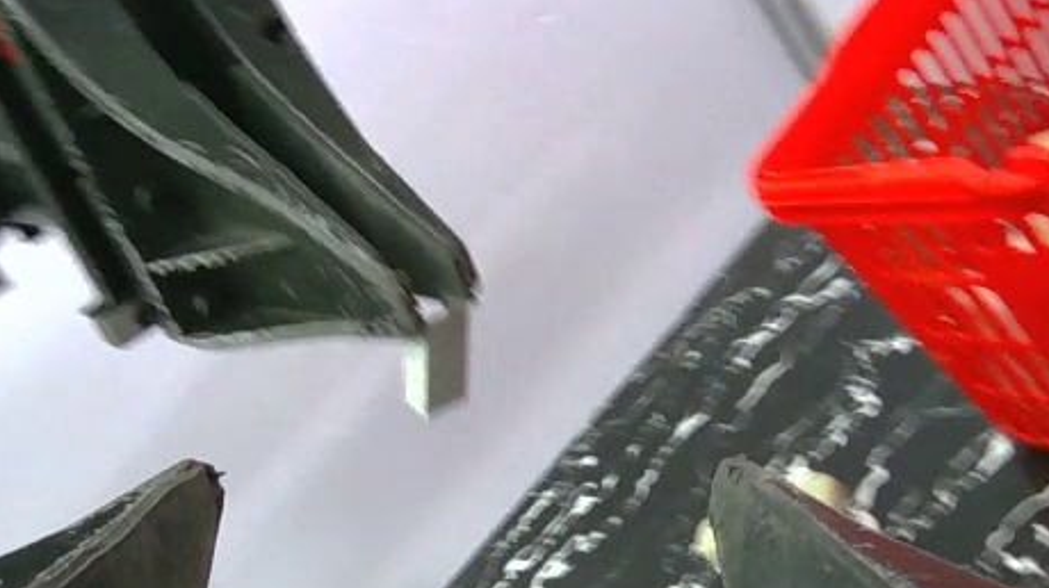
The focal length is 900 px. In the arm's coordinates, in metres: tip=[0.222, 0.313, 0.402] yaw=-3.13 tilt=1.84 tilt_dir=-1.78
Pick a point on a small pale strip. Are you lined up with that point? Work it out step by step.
Small pale strip: at (441, 356)
Where the gripper would land, going straight down: below the image
Offset right in the image ≈ -0.006 m
Offset up in the image ≈ 0.047 m
Image right, in the arm's axes = (cos(yaw), sin(yaw)) = (cos(-3.13), sin(-3.13)) = (-1.000, -0.012)
Image up, in the arm's axes = (-sin(yaw), cos(yaw)) = (0.012, -1.000)
Move = offset right × image right + offset up × image up = -0.006 × (-1.000, -0.012) + 0.047 × (0.012, -1.000) = (0.007, -0.047) m
Target = tip + move = (0.222, 0.313) + (0.007, -0.047) = (0.229, 0.266) m
Length of the move = √(0.007² + (-0.047)²) = 0.048 m
Lined up (within 0.02 m)? 0.048 ≥ 0.02, so no
